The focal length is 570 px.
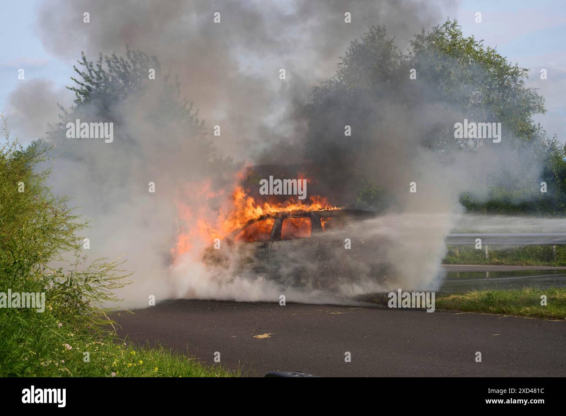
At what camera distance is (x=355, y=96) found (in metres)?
15.4

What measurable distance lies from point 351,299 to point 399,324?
2.40m

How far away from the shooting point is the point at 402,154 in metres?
14.7

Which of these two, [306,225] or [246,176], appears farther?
[246,176]

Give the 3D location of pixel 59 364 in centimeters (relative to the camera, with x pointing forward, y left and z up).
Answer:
(454, 178, -125)

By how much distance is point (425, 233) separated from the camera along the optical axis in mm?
11297

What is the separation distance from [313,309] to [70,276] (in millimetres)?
5737

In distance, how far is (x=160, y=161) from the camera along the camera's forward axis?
15.1m

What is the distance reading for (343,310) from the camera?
10.3 m

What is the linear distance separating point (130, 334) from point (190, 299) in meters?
3.81

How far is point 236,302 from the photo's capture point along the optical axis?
1159cm

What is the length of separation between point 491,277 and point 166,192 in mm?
8444

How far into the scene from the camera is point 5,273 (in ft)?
15.7

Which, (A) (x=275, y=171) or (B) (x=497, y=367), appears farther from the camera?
(A) (x=275, y=171)

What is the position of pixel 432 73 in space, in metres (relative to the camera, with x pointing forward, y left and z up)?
(18.47, -4.84, 4.38)

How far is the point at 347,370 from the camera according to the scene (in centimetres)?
618

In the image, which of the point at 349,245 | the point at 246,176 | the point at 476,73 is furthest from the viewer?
the point at 476,73

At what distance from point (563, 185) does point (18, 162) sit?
20.8 meters

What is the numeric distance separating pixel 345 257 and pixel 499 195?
37.1ft

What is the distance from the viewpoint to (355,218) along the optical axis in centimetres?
1156

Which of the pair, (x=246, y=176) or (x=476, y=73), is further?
(x=476, y=73)
